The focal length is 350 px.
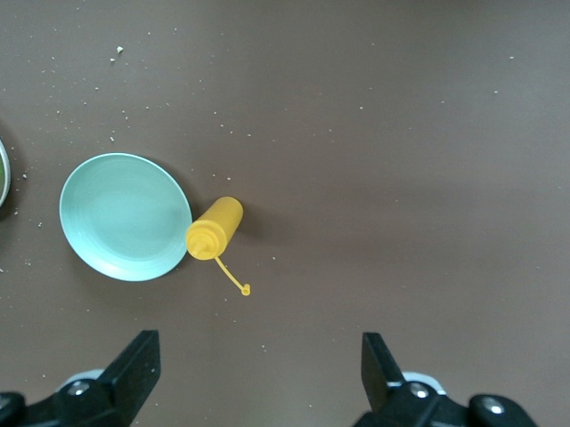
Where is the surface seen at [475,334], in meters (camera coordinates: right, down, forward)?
(0.318, 0.202, 0.579)

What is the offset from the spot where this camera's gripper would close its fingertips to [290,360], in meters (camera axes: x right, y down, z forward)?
(0.017, 0.195, 0.436)

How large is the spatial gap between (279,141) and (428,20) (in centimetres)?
25.5

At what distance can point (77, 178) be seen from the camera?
49.5 centimetres

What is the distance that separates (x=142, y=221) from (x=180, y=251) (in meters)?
0.075

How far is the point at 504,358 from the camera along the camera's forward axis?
0.592 meters

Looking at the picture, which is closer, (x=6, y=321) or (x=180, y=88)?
(x=180, y=88)

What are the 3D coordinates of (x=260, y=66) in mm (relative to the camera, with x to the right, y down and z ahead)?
(-37, -204, 470)

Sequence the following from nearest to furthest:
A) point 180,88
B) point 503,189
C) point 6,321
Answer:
point 180,88 → point 503,189 → point 6,321

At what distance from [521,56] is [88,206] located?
654 mm

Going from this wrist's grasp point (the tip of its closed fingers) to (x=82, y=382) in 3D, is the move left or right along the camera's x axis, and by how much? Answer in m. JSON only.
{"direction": "left", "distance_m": 0.055}

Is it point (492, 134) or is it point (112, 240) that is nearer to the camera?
point (492, 134)

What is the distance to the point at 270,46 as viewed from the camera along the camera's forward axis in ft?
1.520

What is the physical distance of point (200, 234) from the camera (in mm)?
380

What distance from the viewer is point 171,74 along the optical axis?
47.5cm

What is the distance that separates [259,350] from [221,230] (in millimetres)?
297

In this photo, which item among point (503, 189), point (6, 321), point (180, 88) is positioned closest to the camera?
point (180, 88)

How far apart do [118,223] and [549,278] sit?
2.264 ft

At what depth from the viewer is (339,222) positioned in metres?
0.528

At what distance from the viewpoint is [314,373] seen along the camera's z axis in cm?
60.6

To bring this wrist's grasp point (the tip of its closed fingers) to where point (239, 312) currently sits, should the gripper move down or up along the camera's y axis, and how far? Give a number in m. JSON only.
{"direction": "down", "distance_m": 0.103}

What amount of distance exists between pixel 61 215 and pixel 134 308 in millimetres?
188

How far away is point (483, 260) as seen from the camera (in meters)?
0.542

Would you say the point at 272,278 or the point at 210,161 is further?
the point at 272,278

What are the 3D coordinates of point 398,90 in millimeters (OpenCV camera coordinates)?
(154, -173, 475)

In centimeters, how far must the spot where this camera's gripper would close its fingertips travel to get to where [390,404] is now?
7.6

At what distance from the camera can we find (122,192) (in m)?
0.518
